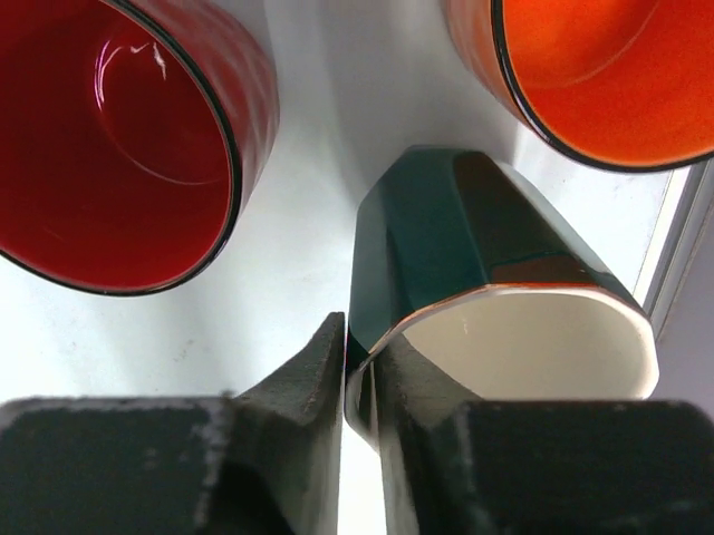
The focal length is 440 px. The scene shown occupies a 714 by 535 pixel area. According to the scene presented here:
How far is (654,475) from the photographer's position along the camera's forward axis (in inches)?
1.22

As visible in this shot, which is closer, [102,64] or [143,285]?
[143,285]

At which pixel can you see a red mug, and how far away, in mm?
(111, 135), 188 mm

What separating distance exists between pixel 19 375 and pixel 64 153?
19.4 cm

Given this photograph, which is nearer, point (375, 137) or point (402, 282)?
point (402, 282)

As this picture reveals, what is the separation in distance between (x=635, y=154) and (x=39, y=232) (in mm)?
181

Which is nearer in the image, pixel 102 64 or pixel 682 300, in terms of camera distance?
pixel 102 64

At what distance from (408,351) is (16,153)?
14.3cm

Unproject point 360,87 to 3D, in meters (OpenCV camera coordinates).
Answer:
(-0.001, -0.077, 0.182)

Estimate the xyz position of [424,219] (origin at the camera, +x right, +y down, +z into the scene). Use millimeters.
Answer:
(19, -16, 132)

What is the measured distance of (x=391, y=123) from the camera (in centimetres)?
18.9

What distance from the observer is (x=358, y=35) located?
17.2 centimetres

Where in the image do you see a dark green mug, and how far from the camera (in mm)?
(468, 241), 116 mm

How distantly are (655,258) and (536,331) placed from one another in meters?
0.12

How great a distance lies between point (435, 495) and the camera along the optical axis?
1.88 inches

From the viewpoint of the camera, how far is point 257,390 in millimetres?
83

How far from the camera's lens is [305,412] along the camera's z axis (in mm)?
67

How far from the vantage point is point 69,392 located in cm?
28.4

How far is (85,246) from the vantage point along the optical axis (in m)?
0.14
